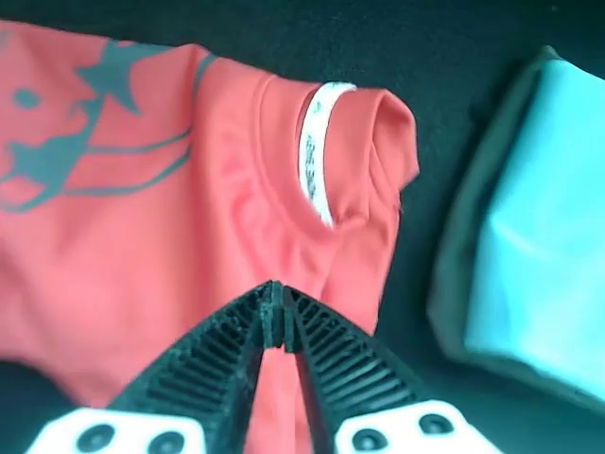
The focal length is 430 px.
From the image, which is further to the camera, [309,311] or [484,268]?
[484,268]

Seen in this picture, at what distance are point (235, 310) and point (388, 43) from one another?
0.557ft

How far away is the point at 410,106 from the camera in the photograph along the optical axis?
222mm

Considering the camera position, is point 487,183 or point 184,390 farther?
point 487,183

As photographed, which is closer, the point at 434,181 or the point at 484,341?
the point at 484,341

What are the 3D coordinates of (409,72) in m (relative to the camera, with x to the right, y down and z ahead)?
(0.058, -0.077, 0.223)

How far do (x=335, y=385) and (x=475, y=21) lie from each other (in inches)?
8.36

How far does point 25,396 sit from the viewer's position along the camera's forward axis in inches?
8.17

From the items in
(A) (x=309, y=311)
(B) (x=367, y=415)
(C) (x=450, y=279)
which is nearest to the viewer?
(B) (x=367, y=415)

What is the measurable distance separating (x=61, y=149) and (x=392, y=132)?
149 millimetres

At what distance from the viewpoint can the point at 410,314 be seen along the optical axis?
0.727 ft

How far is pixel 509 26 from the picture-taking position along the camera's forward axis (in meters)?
0.23

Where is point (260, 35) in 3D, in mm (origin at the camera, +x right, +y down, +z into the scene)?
(-19, -93, 217)

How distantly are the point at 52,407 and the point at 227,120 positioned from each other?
6.37 inches

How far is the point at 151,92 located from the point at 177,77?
0.045 feet

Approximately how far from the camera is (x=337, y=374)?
0.303 feet

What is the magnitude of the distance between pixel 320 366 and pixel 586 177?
16.7 cm

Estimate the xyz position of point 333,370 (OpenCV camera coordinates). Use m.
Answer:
(0.008, 0.032, 0.093)

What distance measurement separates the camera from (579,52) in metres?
0.23

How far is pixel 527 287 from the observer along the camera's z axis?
17.3 cm

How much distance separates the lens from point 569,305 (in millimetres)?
174

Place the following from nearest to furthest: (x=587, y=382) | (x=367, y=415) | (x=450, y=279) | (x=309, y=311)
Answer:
(x=367, y=415) < (x=309, y=311) < (x=587, y=382) < (x=450, y=279)

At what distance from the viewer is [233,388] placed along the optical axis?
0.09 meters
